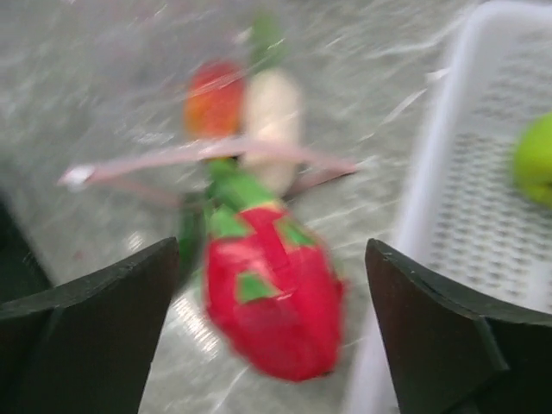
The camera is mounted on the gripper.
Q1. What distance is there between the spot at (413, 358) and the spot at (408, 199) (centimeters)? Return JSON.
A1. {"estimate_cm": 12.8}

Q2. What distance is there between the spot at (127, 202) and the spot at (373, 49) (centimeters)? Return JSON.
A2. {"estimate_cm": 30.5}

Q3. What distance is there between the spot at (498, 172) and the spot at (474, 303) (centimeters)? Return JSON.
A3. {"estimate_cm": 28.2}

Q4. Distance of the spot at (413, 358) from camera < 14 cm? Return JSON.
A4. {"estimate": true}

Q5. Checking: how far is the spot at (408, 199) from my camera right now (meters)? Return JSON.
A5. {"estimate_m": 0.203}

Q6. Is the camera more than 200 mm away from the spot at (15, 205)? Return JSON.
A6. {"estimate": true}

